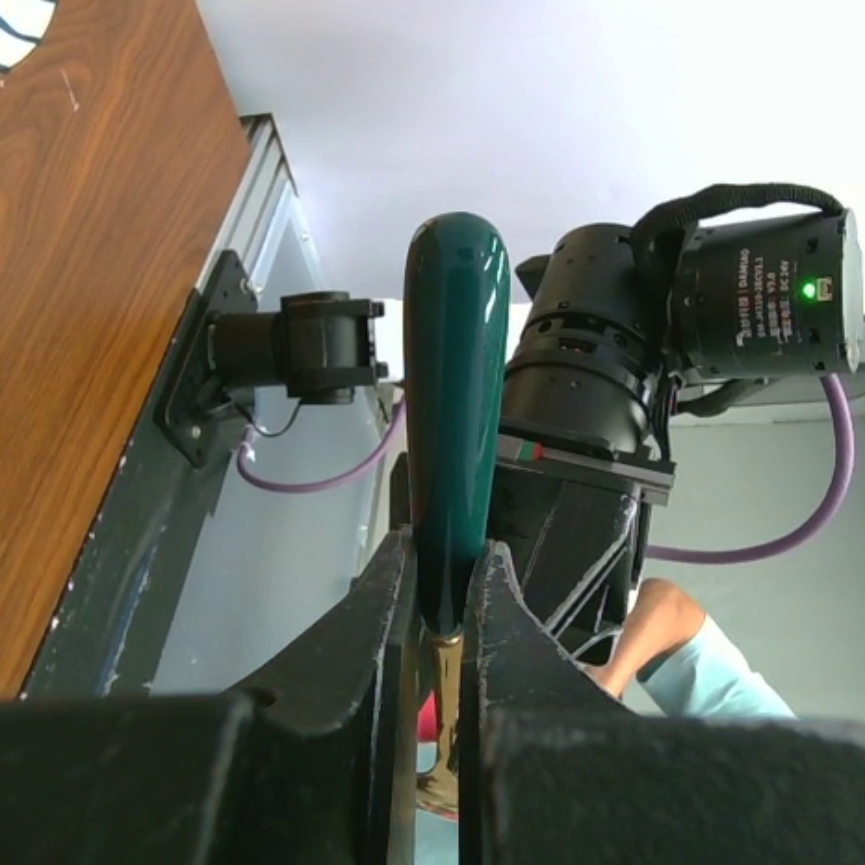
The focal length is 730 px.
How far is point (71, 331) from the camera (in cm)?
44.1
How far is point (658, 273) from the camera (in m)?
0.275
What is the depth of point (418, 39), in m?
0.695
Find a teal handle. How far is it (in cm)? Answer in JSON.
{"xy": [451, 401], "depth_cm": 10.8}
